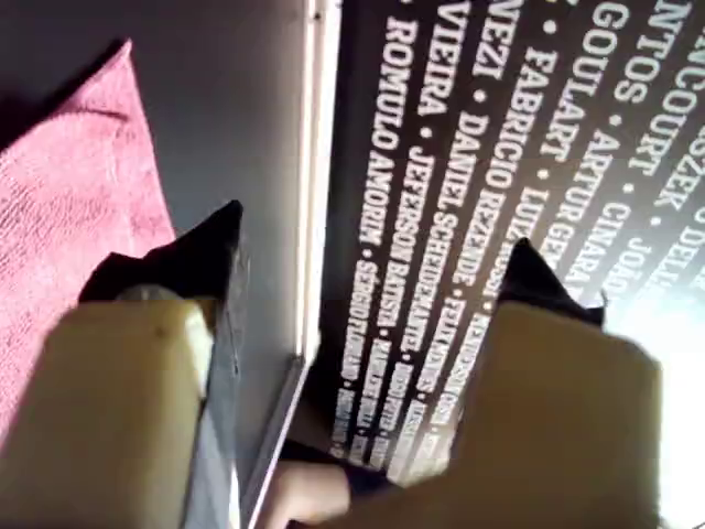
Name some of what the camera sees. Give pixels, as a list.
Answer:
- cloth (66, 209)

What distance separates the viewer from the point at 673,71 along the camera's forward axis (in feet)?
1.696

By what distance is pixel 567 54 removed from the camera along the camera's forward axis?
20.91 inches

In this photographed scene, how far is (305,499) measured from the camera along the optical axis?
0.965 m

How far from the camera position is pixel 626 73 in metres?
0.530
